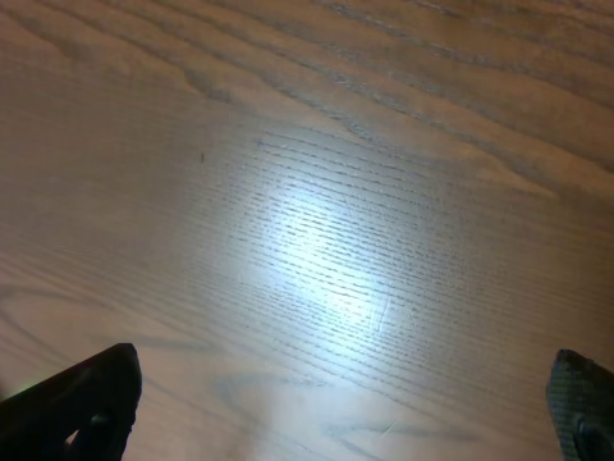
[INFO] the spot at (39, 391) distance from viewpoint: 73 millimeters
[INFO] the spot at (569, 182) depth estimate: 197 millimeters
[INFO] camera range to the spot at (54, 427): 72 millimeters
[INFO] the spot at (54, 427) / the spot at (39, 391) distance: 6 millimeters
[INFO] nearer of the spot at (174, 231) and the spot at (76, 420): the spot at (76, 420)
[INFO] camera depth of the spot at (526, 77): 185 millimeters
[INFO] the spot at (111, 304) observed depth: 329 millimeters
